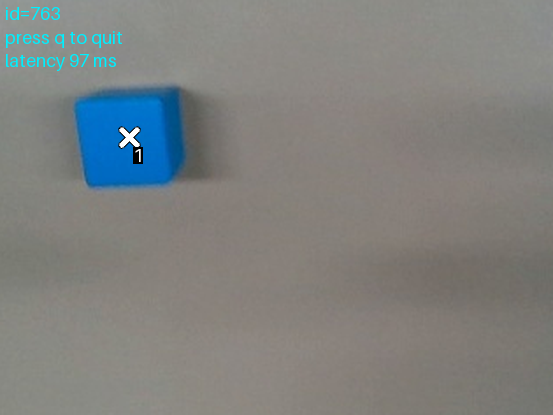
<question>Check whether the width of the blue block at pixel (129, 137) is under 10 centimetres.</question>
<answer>Yes.</answer>
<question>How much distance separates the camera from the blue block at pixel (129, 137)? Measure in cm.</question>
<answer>37.1 centimetres.</answer>
